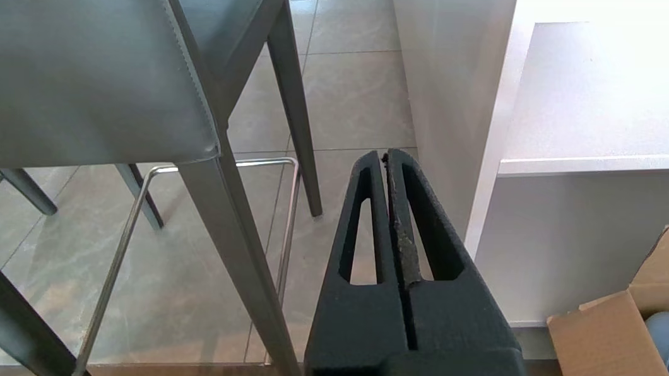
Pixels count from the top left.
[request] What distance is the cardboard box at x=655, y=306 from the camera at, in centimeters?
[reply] around 54.5 cm
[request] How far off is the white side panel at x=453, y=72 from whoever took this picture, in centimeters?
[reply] around 48.6 cm
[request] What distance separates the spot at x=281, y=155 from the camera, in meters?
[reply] around 1.090 m
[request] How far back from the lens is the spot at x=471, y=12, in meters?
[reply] around 0.384 m
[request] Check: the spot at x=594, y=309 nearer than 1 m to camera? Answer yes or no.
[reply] yes
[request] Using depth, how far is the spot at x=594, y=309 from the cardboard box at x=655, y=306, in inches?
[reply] around 3.7 in
